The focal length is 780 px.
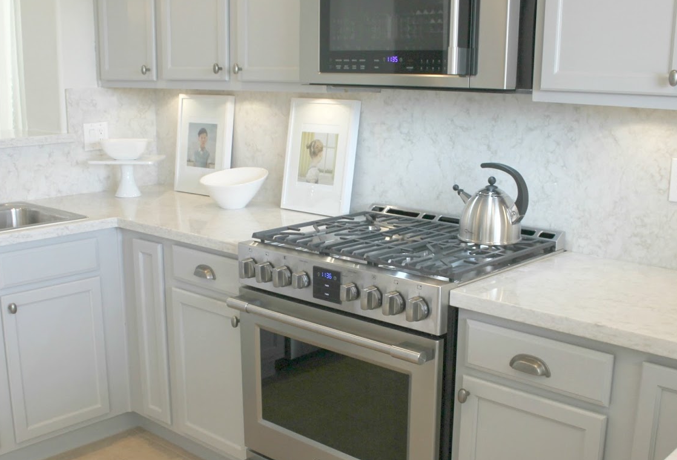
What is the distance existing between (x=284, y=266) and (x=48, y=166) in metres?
1.68

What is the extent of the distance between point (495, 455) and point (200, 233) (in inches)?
51.9

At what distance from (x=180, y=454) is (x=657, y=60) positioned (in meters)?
2.32

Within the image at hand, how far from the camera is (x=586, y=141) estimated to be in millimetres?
2445

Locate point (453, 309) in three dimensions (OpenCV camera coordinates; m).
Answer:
(0.31, 0.21, 2.08)

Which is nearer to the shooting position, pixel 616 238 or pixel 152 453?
pixel 616 238

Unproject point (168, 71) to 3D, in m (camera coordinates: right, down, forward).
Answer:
(-0.71, -0.67, 3.35)

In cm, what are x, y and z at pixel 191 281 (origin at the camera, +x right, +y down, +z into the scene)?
(-54, 19, 291)

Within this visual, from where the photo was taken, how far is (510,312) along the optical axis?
1.94 metres

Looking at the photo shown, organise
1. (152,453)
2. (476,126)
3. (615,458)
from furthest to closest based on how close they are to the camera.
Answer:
(152,453), (476,126), (615,458)

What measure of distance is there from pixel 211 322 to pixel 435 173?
0.98m

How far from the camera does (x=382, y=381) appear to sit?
222 cm

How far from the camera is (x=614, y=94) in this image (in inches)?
81.6

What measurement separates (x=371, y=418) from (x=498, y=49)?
1120 mm

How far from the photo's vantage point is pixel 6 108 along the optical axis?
3864mm

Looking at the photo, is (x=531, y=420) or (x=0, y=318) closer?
(x=531, y=420)

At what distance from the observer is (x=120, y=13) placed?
3516 millimetres

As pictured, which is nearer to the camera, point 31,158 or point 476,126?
point 476,126

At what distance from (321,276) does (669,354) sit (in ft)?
3.24

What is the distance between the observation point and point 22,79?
3.78 meters

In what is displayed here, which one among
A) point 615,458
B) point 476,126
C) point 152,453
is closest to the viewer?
point 615,458

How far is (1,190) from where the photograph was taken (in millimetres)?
3429

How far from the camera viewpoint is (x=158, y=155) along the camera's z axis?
3.80 m
